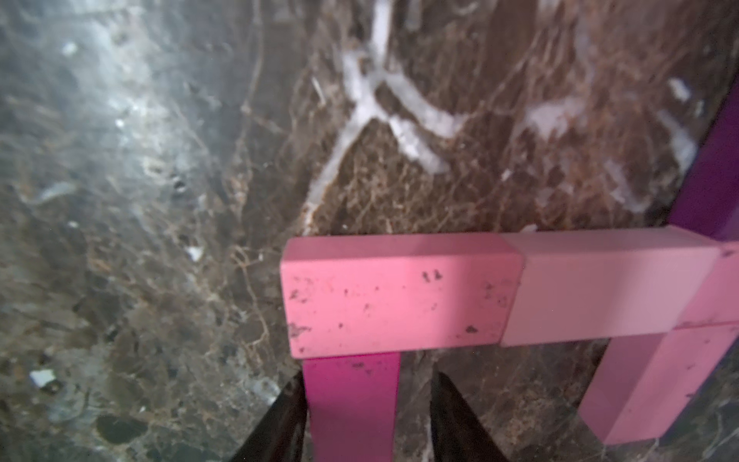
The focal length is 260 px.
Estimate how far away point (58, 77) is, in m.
0.053
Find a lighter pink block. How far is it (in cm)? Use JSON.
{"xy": [607, 288], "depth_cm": 7.4}
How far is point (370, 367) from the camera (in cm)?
7.6
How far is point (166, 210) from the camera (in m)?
0.066
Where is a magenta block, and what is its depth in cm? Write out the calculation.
Location: (351, 404)
Edges: (308, 407), (396, 407)
Span in pixels = 396 − 308 = 88 px
Actual span ≈ 2.8 cm
Depth = focal length × actual span ÷ span in pixels = 260 × 2.8 ÷ 88 = 8.3 cm
